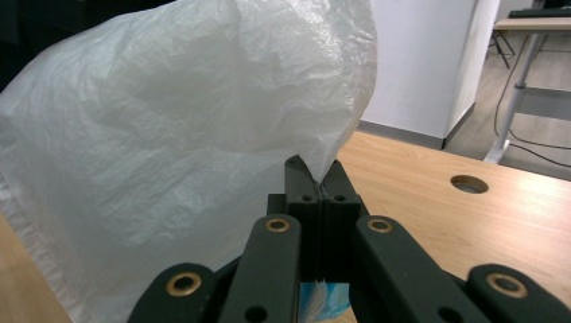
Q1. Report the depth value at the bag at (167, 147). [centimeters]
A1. About 15 cm from the camera.

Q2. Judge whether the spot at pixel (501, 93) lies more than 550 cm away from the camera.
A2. no

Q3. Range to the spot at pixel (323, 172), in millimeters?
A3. Depth: 95 mm.

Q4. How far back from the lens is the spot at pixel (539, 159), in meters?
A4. I'd estimate 1.59 m.

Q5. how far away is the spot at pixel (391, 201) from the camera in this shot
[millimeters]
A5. Looks like 410 mm.

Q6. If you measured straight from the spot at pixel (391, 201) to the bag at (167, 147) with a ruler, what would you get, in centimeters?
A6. It comes to 34 cm.

